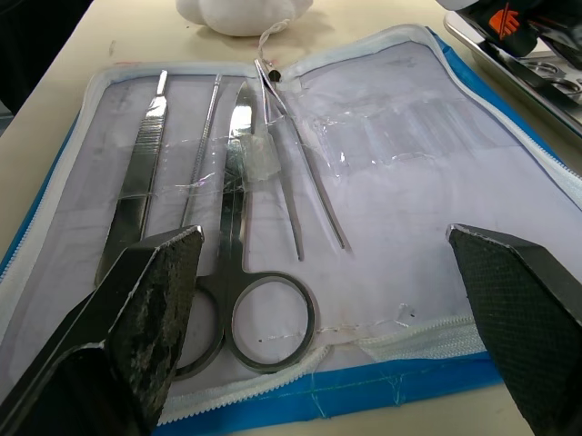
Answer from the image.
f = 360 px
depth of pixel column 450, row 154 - 11.9 centimeters
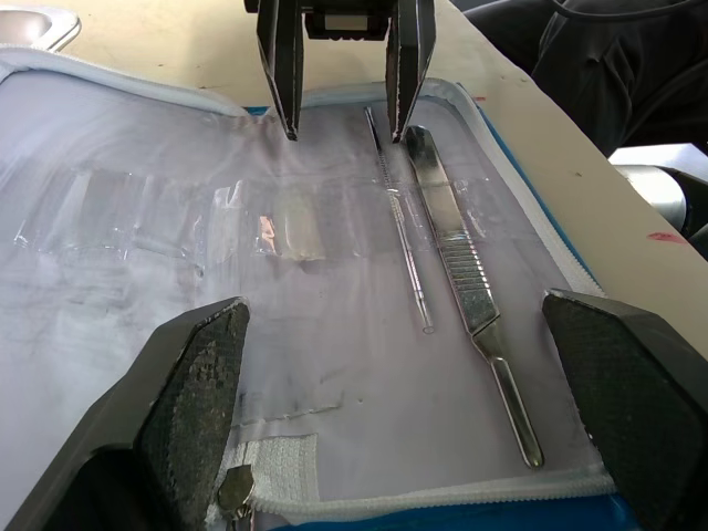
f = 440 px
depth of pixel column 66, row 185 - 13.5 centimeters
